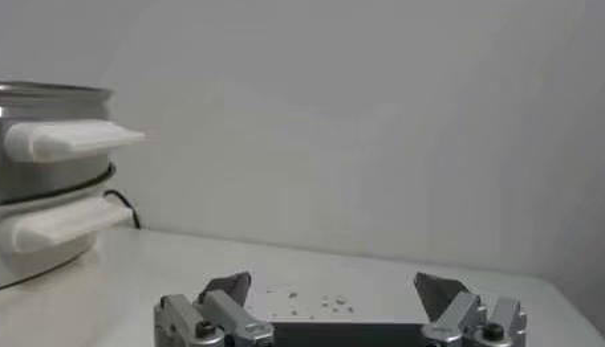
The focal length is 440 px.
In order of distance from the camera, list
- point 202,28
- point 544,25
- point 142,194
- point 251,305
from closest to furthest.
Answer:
point 251,305
point 544,25
point 202,28
point 142,194

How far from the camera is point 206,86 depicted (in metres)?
0.648

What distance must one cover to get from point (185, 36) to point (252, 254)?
335mm

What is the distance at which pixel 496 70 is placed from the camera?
0.556 meters

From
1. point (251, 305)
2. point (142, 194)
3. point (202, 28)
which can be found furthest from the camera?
point (142, 194)

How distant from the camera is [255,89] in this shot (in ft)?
2.065

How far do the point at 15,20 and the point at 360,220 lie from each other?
0.623 m

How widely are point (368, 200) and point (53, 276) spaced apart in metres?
0.410

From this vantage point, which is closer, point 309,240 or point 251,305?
point 251,305

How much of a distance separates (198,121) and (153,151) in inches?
3.56

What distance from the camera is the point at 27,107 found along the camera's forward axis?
280mm

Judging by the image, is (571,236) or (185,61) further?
(185,61)

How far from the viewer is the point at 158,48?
25.89 inches

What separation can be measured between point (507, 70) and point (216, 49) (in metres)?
0.400

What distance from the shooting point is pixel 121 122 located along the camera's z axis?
2.245 ft

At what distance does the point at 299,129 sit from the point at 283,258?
18.7 cm

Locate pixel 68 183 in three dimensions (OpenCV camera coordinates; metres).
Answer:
(-0.170, 0.007, 0.319)

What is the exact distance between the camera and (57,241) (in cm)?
27.7

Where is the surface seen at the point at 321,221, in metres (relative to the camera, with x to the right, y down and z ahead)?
(0.029, 0.072, 0.644)

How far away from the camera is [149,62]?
2.181 feet

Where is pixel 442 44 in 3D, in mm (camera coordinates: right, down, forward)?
(183, -169, 564)

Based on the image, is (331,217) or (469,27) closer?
(469,27)

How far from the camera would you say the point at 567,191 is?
565 millimetres
